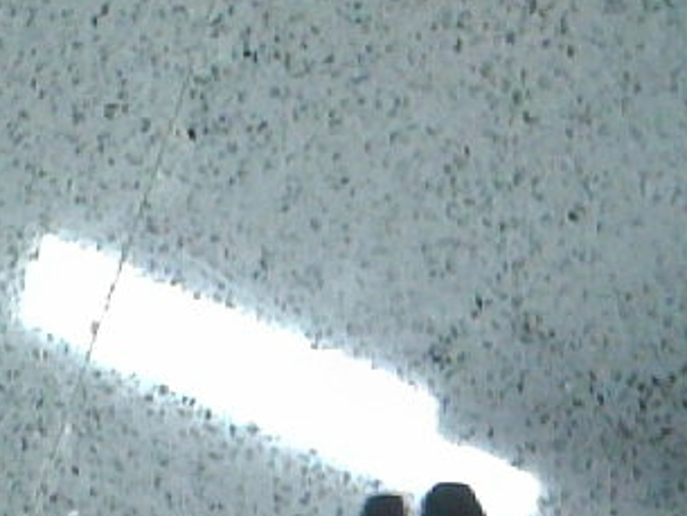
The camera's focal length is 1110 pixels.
How far back from the lens is the point at (x=453, y=192)?
1) 47.5in
2) 22.1in
3) 10.3in
4) 102.1in
Answer: 3
How far back from the lens is the point at (x=188, y=271)?
1) 6.5in
2) 10.9in
Answer: 2
How far back from the lens is the point at (x=539, y=390)?
1) 3.7in
2) 6.1in
3) 10.0in
4) 16.5in
Answer: 3
